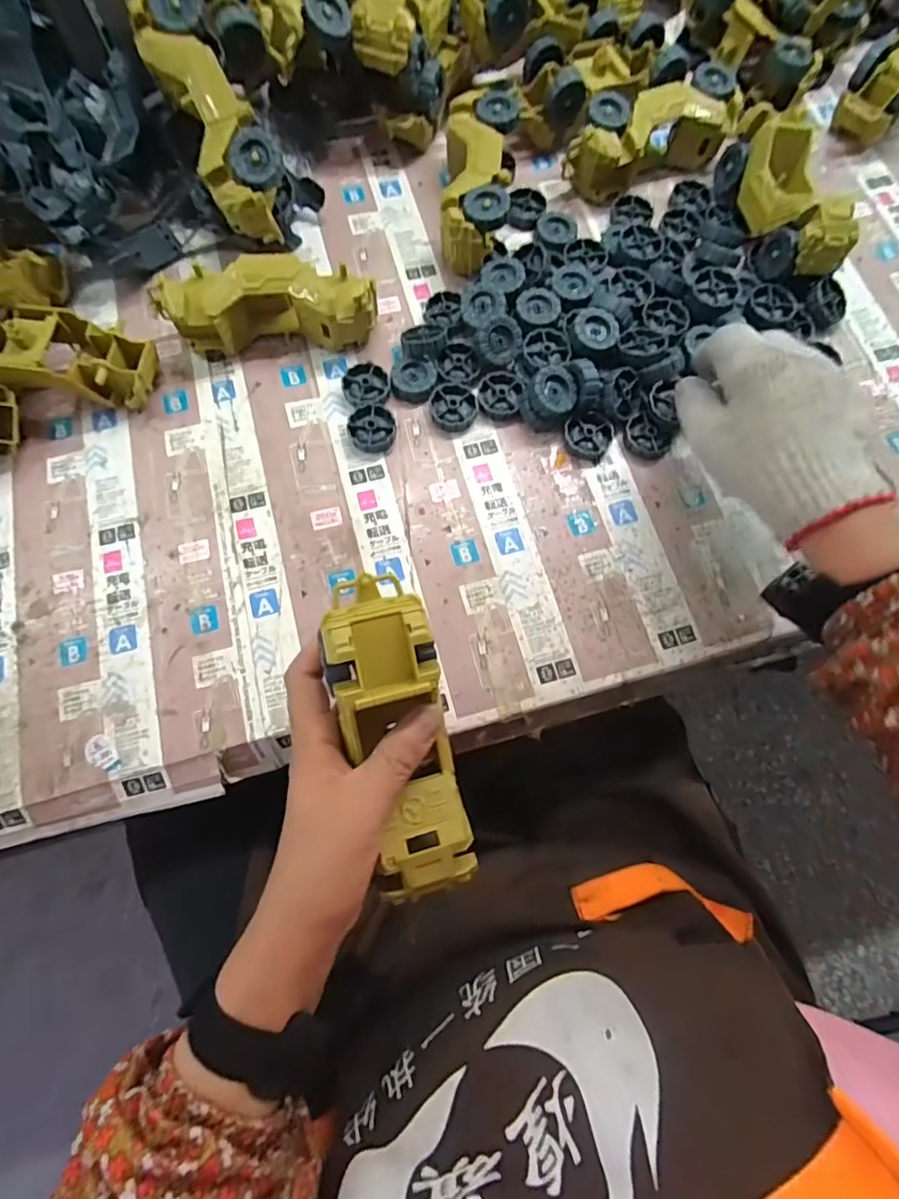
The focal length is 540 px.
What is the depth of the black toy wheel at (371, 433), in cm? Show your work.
Opposite edges: (346, 428), (396, 428)
Actual size ~ 4.1 cm
Size in the image = 396 - 346 = 50 px
Depth = focal length * actual size / size in the image = 540 * 4.1 / 50 = 44.3 cm
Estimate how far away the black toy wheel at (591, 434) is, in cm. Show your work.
Opposite edges: (591, 411), (591, 464)
Actual size ~ 4.4 cm
Size in the image = 464 - 411 = 53 px
Depth = focal length * actual size / size in the image = 540 * 4.4 / 53 = 44.8 cm
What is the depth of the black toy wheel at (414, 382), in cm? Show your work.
Opposite edges: (390, 382), (438, 382)
Actual size ~ 4.0 cm
Size in the image = 438 - 390 = 48 px
Depth = focal length * actual size / size in the image = 540 * 4.0 / 48 = 45.0 cm
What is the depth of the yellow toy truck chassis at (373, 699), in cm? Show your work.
Opposite edges: (358, 576), (437, 888)
Actual size ~ 16.8 cm
Size in the image = sqrt((437 - 358)**2 + (888 - 576)**2) = 322 px
Depth = focal length * actual size / size in the image = 540 * 16.8 / 322 = 28.2 cm
